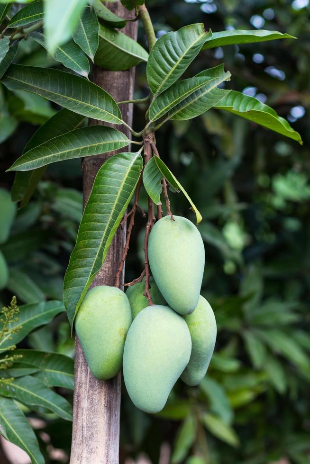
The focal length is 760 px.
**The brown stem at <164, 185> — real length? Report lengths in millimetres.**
around 88 millimetres

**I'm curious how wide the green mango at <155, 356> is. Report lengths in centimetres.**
About 6.6 centimetres, judging by the image.

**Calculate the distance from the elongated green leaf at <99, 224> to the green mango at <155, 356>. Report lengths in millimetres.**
Best guess: 152 millimetres.

